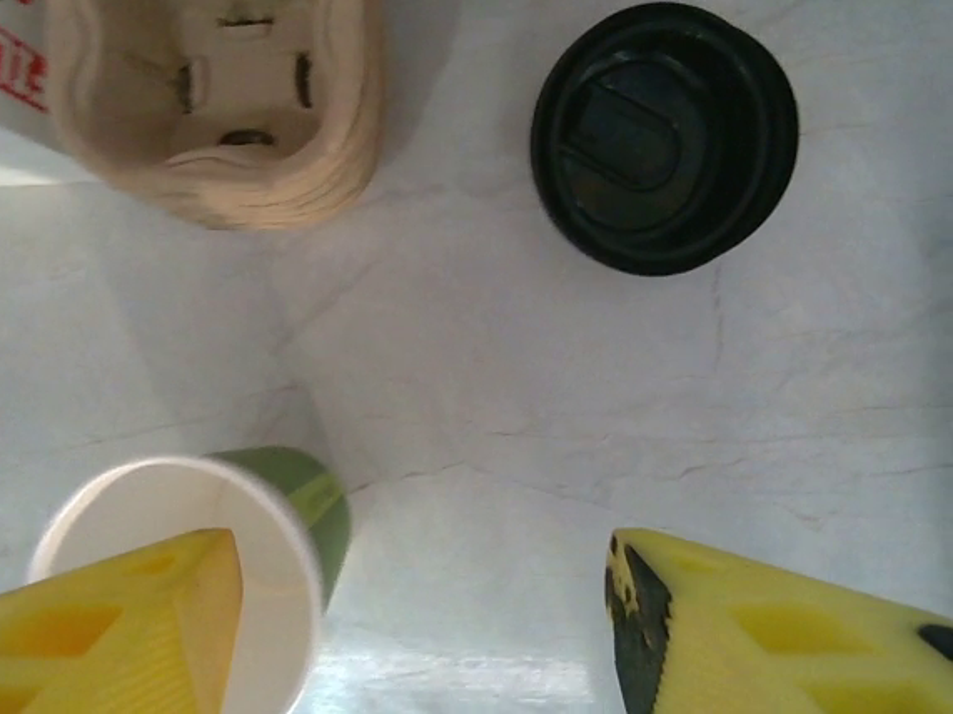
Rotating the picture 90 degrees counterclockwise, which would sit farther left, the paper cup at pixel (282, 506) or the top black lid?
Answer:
The top black lid.
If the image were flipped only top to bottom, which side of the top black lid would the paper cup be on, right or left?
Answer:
Left.
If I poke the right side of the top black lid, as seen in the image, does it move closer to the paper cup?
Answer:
Yes.
